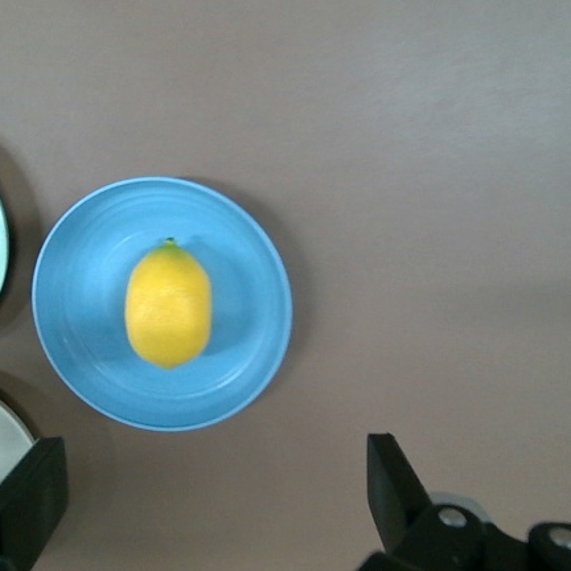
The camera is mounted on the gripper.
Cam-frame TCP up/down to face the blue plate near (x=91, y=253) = up
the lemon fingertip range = 184mm
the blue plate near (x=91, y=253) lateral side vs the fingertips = left
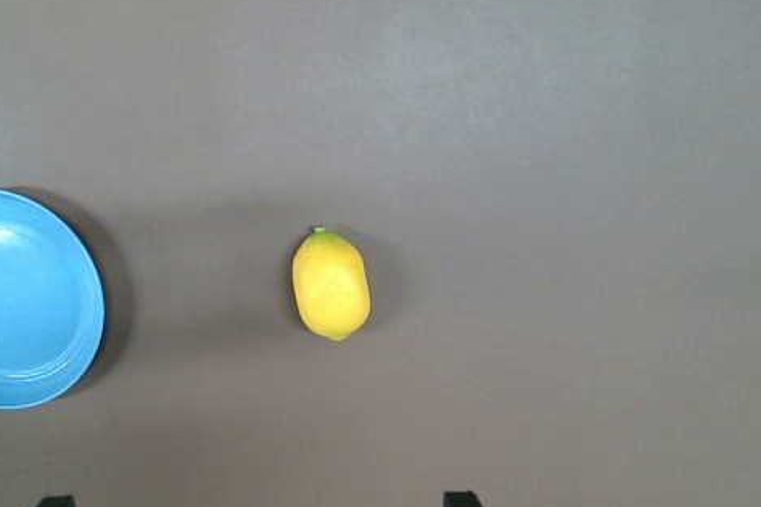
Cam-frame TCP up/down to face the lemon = up
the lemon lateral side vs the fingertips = right
